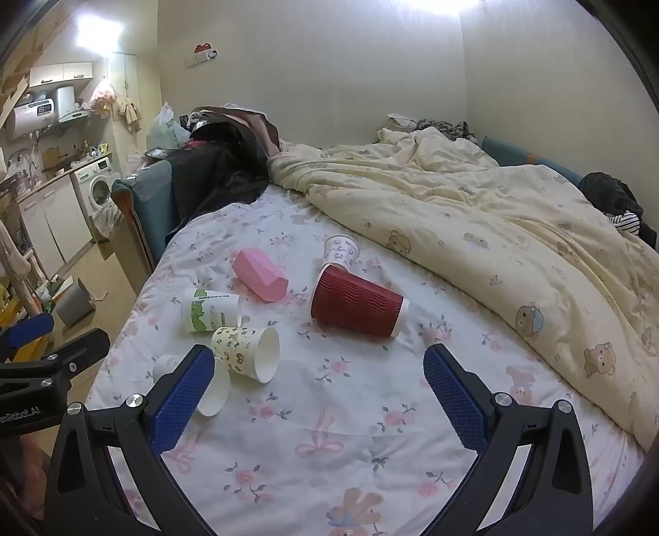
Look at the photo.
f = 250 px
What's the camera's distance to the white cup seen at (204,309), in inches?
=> 13.2 inches
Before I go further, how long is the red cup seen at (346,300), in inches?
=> 5.1 inches
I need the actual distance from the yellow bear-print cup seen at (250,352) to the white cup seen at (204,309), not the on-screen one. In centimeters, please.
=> 11.5 centimeters
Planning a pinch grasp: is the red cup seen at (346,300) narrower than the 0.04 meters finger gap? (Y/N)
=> N
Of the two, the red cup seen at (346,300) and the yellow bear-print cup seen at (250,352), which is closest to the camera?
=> The yellow bear-print cup
